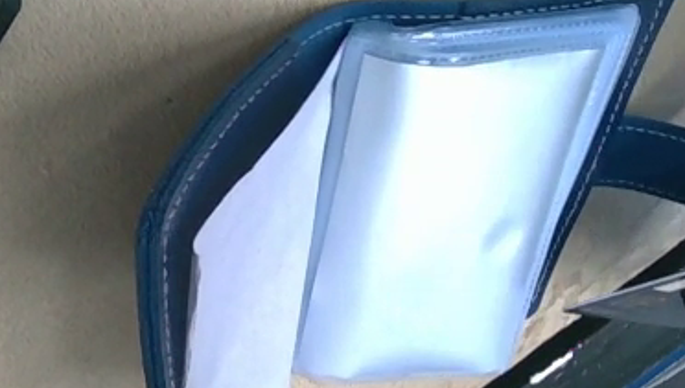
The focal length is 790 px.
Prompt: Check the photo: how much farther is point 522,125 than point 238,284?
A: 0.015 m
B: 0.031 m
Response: B

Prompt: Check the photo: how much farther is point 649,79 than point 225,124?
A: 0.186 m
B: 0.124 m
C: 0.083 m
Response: C

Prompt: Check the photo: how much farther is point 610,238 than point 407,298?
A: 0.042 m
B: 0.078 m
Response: B

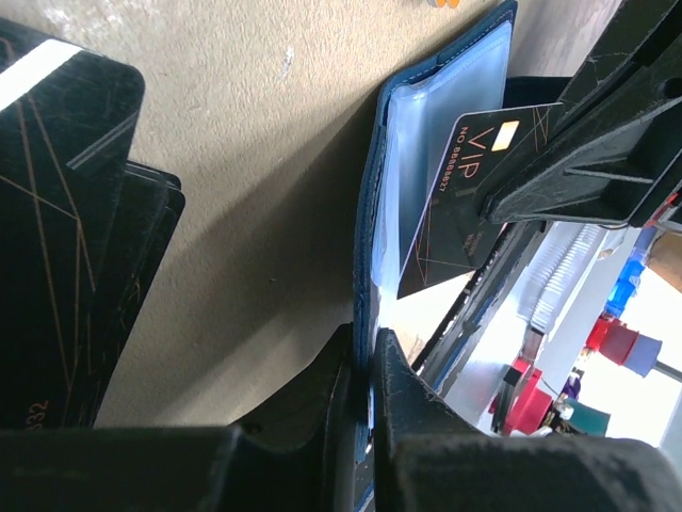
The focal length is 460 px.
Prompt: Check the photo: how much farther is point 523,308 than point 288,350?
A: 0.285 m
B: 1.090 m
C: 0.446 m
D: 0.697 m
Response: C

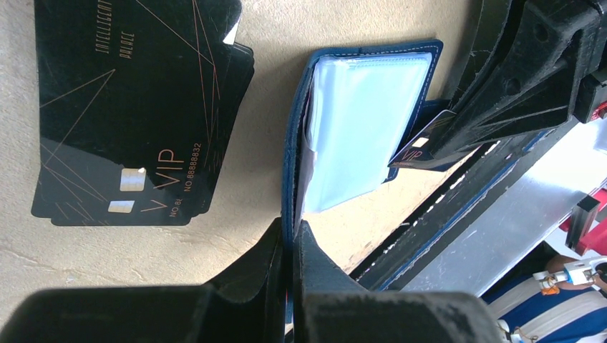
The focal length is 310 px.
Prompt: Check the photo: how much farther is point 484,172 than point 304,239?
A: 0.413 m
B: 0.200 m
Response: B

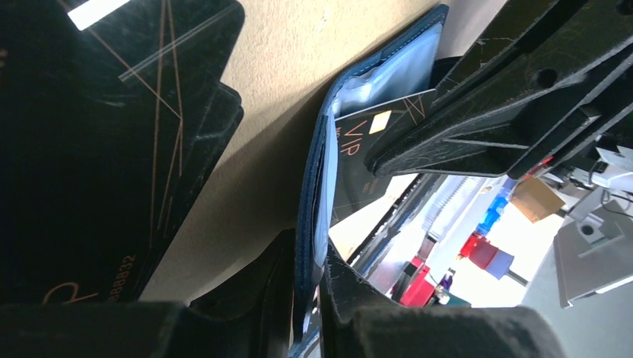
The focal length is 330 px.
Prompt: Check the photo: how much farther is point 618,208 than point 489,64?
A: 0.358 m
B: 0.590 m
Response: B

